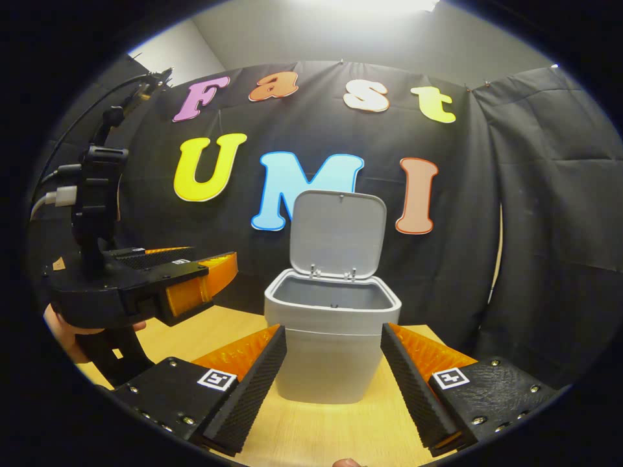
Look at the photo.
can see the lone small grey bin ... yes
